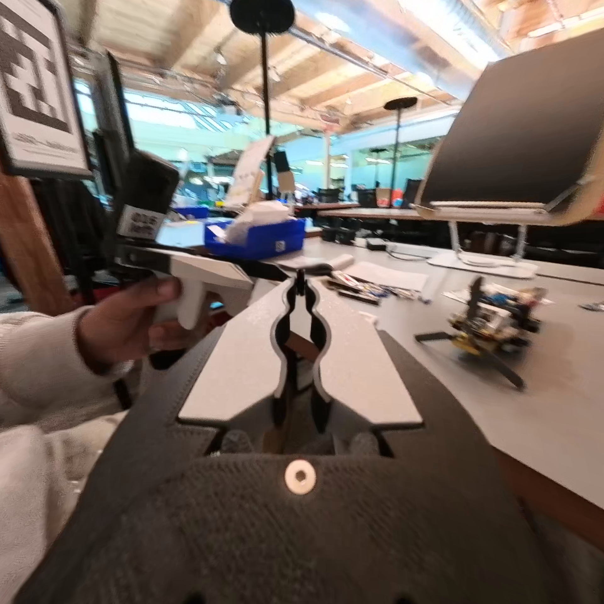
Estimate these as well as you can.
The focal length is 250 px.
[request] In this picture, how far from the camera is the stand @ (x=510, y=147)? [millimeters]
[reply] Its depth is about 556 mm.
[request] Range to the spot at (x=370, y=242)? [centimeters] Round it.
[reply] Approximately 89 cm.
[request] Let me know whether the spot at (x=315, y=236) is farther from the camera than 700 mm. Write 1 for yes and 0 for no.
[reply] 1
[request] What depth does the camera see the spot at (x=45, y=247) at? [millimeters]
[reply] Maybe 1433 mm.
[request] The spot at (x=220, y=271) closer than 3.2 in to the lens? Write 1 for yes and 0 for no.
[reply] 0
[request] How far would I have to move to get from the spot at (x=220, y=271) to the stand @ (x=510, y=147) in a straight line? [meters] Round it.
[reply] Somewhere around 0.71 m.
